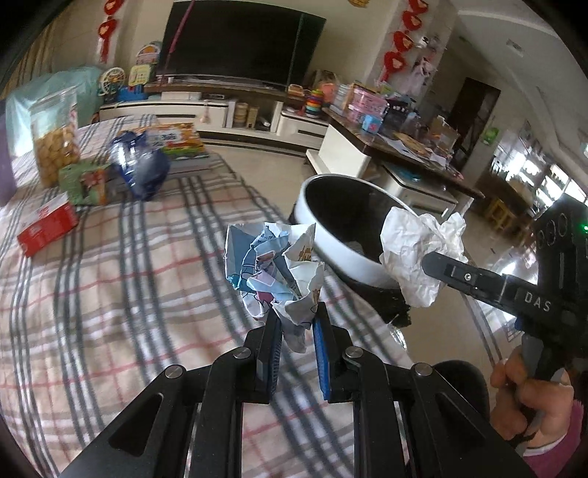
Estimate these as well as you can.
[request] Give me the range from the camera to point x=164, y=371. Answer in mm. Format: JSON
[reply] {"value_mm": 63}
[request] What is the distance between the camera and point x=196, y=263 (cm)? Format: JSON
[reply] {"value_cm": 17.7}
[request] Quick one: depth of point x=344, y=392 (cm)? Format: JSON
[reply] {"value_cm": 6.2}
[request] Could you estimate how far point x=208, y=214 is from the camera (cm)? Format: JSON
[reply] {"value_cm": 21.6}
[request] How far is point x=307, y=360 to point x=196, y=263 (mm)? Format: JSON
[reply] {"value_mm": 118}
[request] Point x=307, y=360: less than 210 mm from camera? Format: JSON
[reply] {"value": true}
